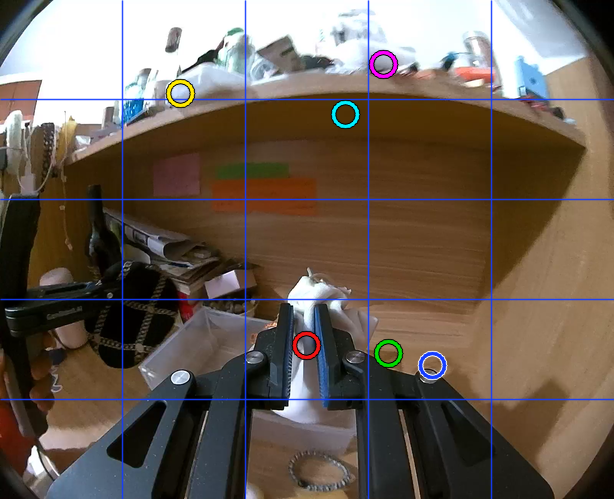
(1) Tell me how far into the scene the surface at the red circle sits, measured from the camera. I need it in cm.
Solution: Close to 10.5 cm.
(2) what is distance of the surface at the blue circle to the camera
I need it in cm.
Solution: I'd say 31.2 cm.
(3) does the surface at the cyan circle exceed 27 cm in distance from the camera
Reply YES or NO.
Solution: NO
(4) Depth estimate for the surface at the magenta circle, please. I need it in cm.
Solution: 15.8 cm, roughly.
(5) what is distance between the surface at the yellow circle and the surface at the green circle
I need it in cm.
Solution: Roughly 44.4 cm.
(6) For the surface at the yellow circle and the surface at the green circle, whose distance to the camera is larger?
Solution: The farther one is the surface at the green circle.
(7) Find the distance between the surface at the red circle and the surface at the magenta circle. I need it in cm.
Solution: Around 23.6 cm, point to point.
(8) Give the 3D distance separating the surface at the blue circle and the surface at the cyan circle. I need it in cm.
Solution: I'd say 37.6 cm.
